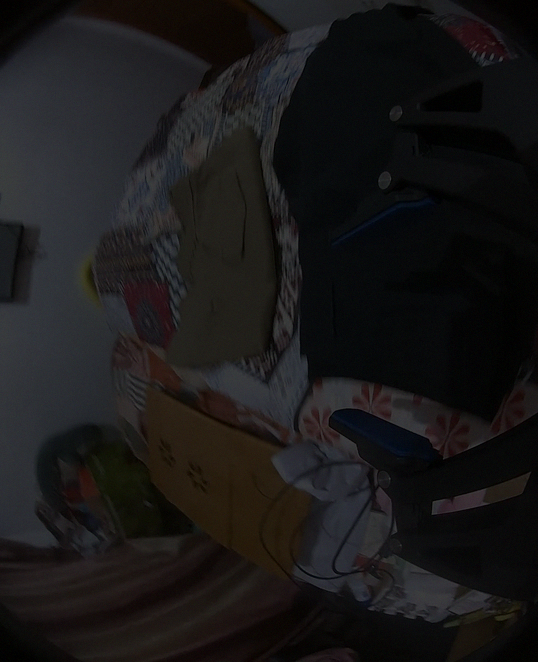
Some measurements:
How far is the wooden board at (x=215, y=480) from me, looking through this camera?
It's about 44 centimeters away.
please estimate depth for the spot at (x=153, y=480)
The spot at (x=153, y=480) sits about 63 centimeters away.
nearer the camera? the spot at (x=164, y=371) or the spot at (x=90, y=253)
The spot at (x=164, y=371) is the nearer one.
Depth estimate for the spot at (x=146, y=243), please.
Looks like 47 centimeters.
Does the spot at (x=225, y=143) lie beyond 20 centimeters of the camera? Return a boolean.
True
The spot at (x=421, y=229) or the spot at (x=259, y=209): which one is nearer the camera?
The spot at (x=421, y=229) is the nearer one.
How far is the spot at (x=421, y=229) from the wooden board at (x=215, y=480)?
About 53 centimeters, straight-line.
